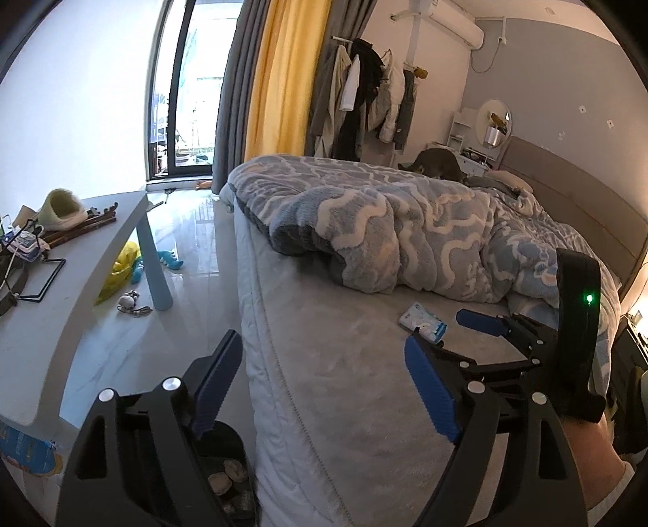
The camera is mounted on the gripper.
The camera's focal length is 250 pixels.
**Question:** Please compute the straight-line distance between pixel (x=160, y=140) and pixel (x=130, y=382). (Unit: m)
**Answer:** I'd say 2.016 m.

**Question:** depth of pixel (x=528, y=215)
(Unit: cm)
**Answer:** It's 120.4 cm away.

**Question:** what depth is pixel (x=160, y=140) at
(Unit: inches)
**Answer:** 64.4 in, roughly.

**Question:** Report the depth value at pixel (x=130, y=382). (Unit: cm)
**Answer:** It's 55.0 cm away.

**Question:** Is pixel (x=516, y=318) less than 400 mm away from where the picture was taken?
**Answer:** yes

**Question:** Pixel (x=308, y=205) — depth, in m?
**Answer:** 0.345 m.

